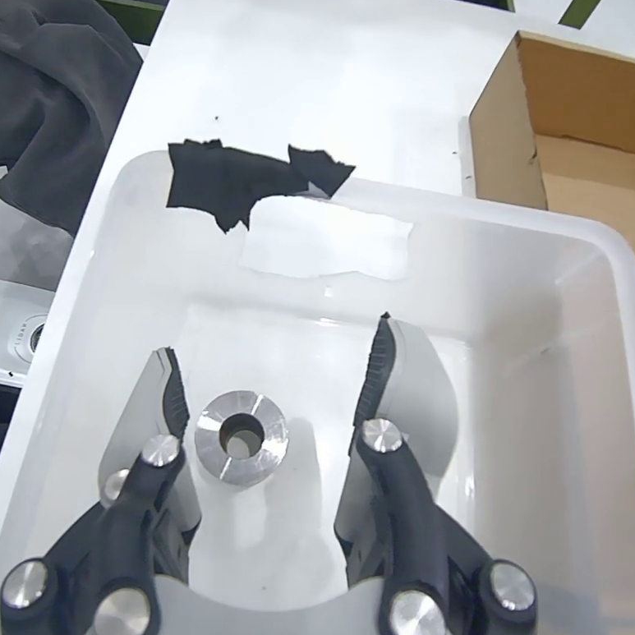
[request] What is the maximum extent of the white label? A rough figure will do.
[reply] 7 cm
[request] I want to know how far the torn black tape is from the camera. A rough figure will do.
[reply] 15 cm
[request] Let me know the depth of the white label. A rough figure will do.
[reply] 17 cm
